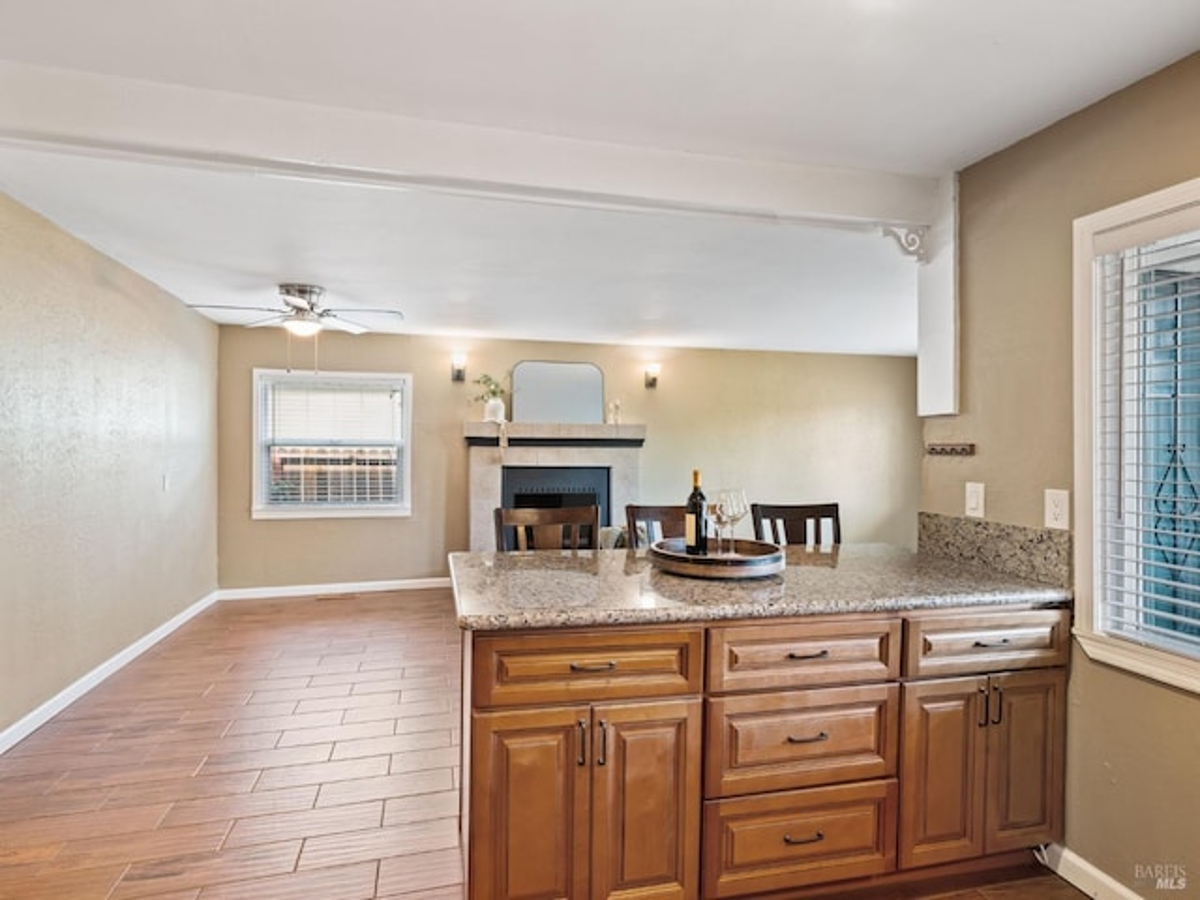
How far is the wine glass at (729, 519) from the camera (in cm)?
237.7
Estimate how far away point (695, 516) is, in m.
2.344
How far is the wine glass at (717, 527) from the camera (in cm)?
239.1
